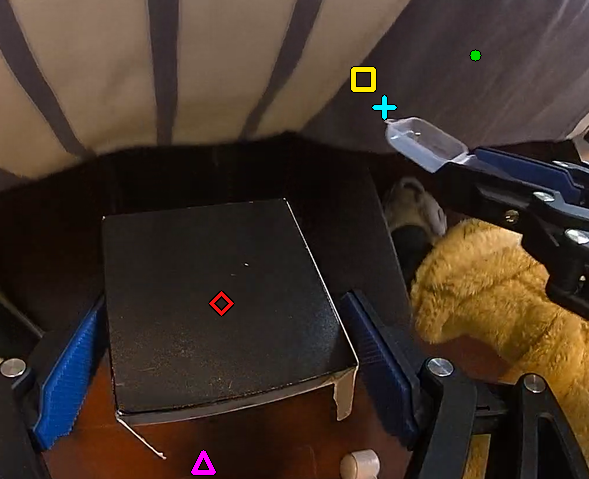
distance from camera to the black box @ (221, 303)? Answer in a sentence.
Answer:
Along the camera's viewing axis, the black box @ (221, 303) is 10.3cm out.
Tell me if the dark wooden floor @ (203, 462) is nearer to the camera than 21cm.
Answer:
No.
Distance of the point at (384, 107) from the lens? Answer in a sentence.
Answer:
The distance between the lens and the point at (384, 107) is 20.6cm.
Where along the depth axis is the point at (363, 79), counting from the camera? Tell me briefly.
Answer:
The point at (363, 79) sits 17.4cm from the camera.
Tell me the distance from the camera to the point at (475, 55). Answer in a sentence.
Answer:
Seen from the camera, the point at (475, 55) lies at a depth of 15.9cm.
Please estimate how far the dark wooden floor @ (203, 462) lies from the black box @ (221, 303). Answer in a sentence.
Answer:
The segment joining the dark wooden floor @ (203, 462) and the black box @ (221, 303) has a length of 38.7cm.
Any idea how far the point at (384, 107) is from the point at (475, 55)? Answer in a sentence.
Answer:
The 3D distance between the point at (384, 107) and the point at (475, 55) comes to 6.8cm.
